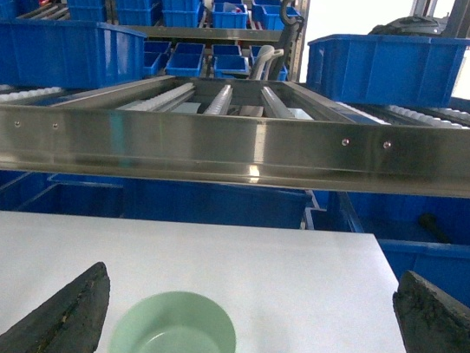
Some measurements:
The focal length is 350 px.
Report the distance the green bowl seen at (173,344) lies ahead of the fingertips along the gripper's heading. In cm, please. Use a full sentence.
The along-axis distance from the fingertips to the green bowl seen at (173,344) works out to 16.2 cm.
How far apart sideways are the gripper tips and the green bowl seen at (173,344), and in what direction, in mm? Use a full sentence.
The left-right offset of the green bowl seen at (173,344) with respect to the end effector is 62 mm left.
